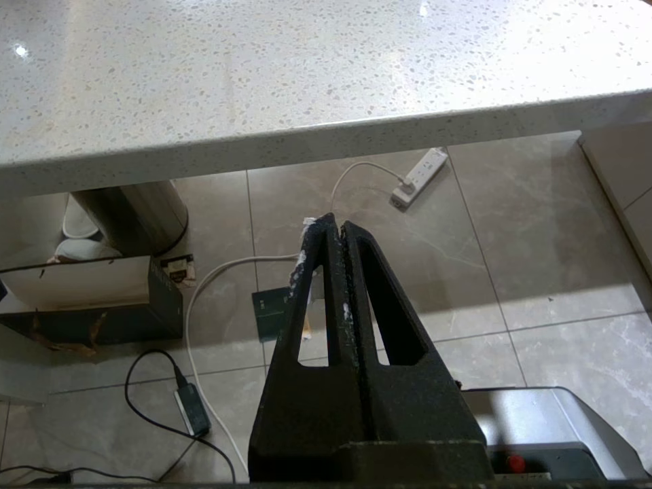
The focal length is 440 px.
Input: From the camera's viewpoint, is pixel [224, 441] closer in than pixel [593, 246]?
Output: Yes
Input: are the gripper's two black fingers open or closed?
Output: closed, tips nearly together
Input: what depth is pixel [168, 250] at
Roughly is fine. Tell me briefly.
Output: 116 centimetres.
Input: Distance from camera: which is greater, pixel [136, 307] or the power strip seen at [420, 178]? Answer in a sentence.
Output: The power strip seen at [420, 178] is more distant.
Input: How far from the camera would you say pixel [617, 204] is? Roughly is fine. Tell me briefly.
Output: Close to 121 centimetres.
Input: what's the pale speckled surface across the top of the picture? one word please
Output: countertop
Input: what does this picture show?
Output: a black gripper pointing out over a tiled floor beside a speckled white countertop, with cables, a power strip, an open box and a metal cylinder below.
